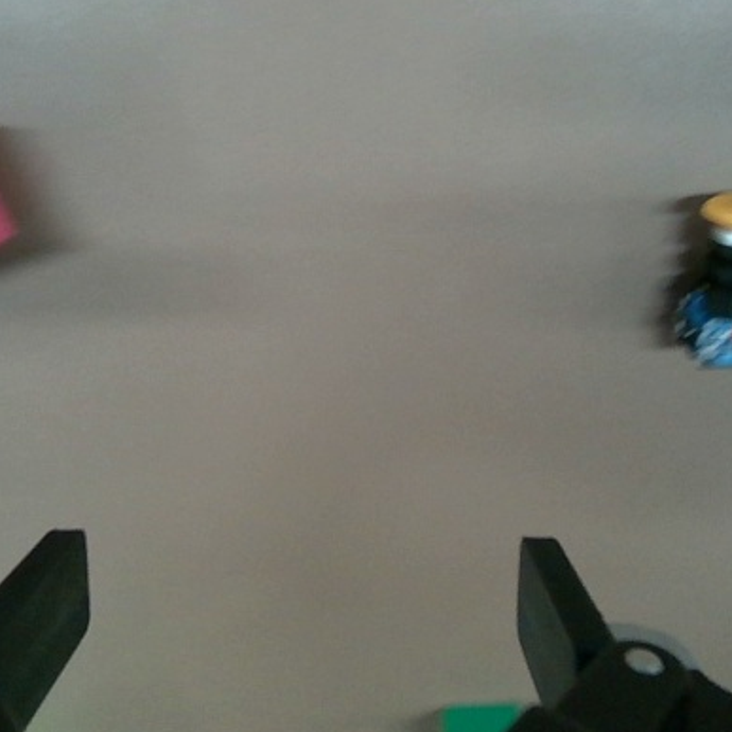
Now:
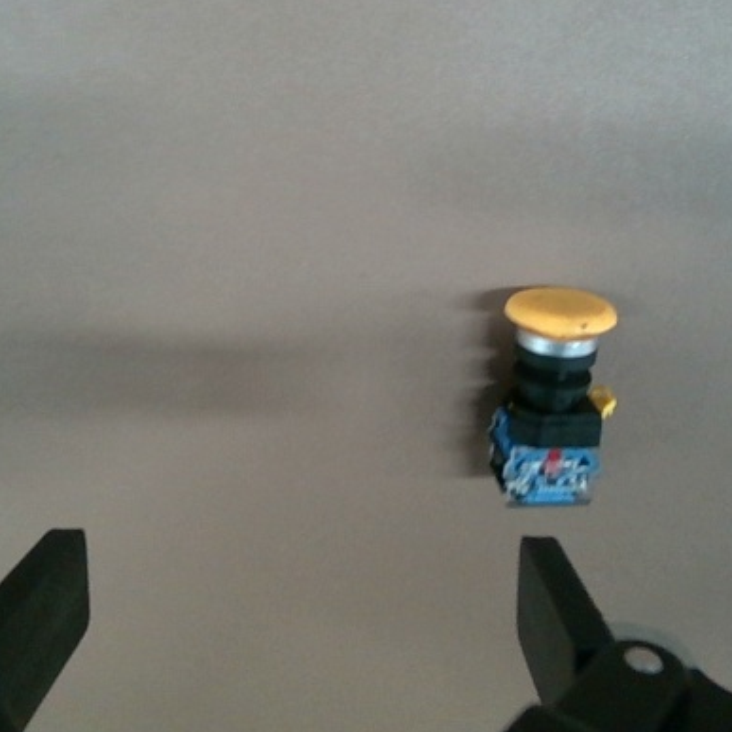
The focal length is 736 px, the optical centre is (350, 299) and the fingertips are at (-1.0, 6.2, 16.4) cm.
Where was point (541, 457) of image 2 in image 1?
[731, 327]
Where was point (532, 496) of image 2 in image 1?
[719, 360]
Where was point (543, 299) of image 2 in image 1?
out of view
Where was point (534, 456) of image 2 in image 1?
[725, 327]
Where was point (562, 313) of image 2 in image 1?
out of view
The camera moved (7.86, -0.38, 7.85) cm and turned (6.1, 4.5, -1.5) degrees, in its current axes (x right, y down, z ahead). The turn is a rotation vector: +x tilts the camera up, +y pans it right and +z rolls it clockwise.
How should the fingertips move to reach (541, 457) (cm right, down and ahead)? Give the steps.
In image 1: (731, 327)
Lens distortion: small
With the camera's turn undone = (731, 327) rotated by (-6.1, -4.5, 1.5) degrees = (662, 413)
Disparity in x = 662 − 541 = 121 px
Pixels from centre = 662 − 350 = 312 px
Depth = (focal length × move right − pixels from centre × move ahead) / disparity = (736 × 7.86 − 312 × 7.85) / 121 = (5784.96 − 2449.2) / 121 = 3335.76 / 121 = 27.6 cm
Right of the camera = (x − centre x) × depth / focal length = (541 − 350) × 27.6 / 736 = 7.2 cm
Down from the camera = (y − centre y) × depth / focal length = (457 − 299) × 27.6 / 736 = 5.9 cm
Offset = (right, down, depth) − fingertips = (7.2, 5.9, 27.6) − (-1.0, 6.2, 16.4) = (8.2, -0.3, 11.2) cm
Between the fingers? no
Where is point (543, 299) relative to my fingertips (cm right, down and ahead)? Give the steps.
In image 1: out of view, so can't triangulate
Estimated depth ≈ 26.8 cm
Right of the camera = (x − centre x) × depth / focal length = (543 − 350) × 26.8 / 736 = 7.0 cm
Down from the camera = (y − centre y) × depth / focal length = (299 − 299) × 26.8 / 736 = 0.0 cm
Offset = (right, down, depth) − fingertips = (7.0, 0.0, 26.8) − (-1.0, 6.2, 16.4) = (8.0, -6.2, 10.4) cm
Between the fingers? no
